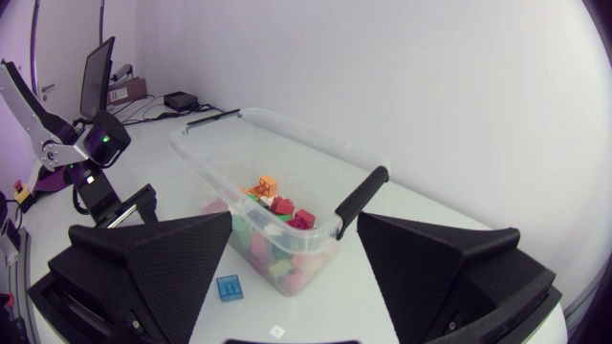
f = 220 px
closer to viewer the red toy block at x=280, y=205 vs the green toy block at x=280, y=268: The green toy block.
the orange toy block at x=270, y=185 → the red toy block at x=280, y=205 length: 5.4 cm.
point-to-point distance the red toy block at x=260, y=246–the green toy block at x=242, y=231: 3.4 cm.
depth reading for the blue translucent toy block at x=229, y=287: 25.0 cm.
